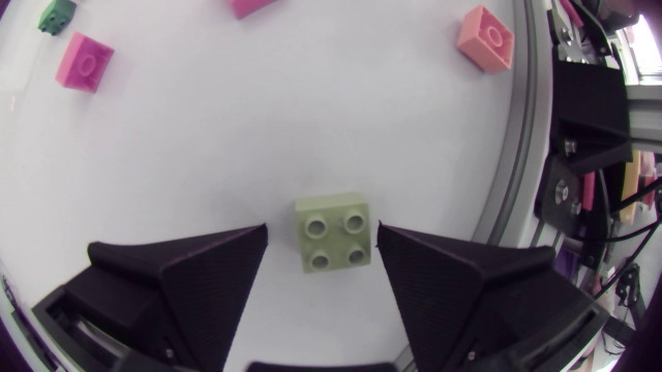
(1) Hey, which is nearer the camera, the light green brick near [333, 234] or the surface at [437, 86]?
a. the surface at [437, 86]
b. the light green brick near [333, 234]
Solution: b
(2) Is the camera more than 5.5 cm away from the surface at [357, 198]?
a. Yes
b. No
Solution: a
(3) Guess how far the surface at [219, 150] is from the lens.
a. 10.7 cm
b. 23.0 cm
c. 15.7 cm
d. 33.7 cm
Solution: a
